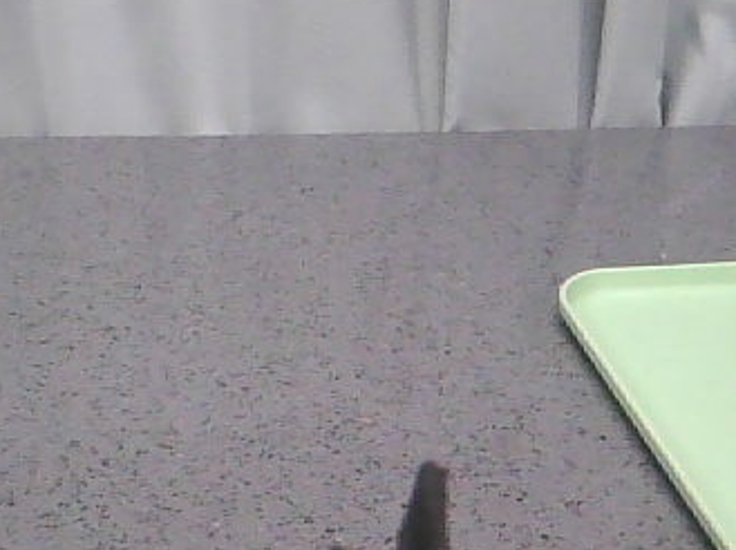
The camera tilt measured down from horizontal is 27°.
